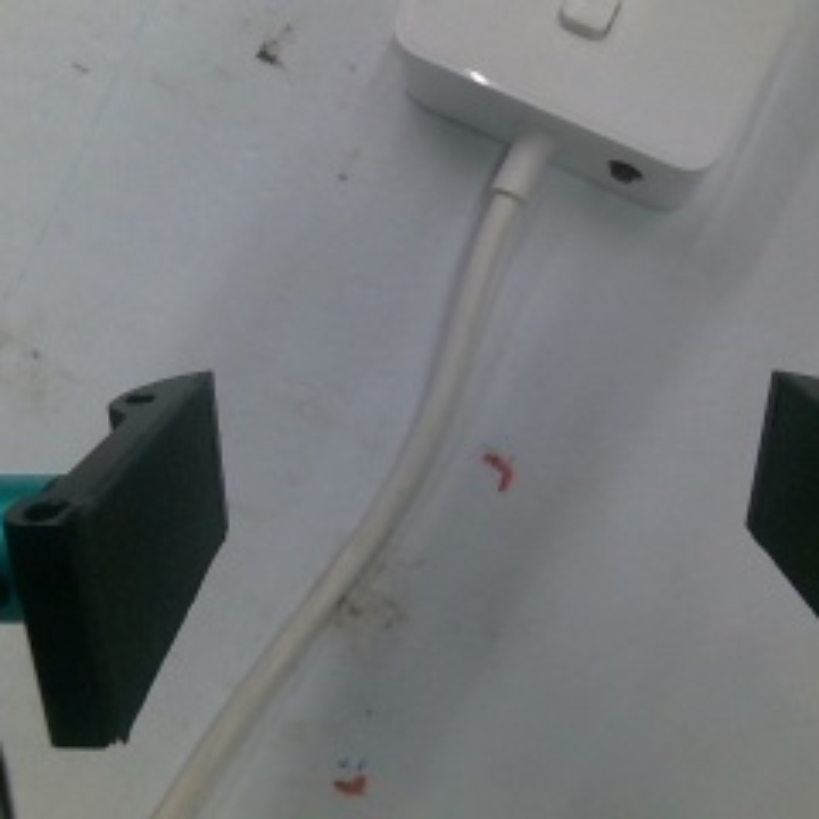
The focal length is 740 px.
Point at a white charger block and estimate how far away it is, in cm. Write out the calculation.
Pixel: (633, 76)
Edges: (421, 104), (752, 104)
Apparent size = 752 − 421 = 331 px
Actual size ≈ 8.3 cm
Depth = focal length × actual size / apparent size = 740 × 8.3 / 331 = 18.6 cm
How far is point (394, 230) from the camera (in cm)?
20.7
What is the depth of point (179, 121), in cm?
21.5
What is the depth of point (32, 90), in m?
0.22
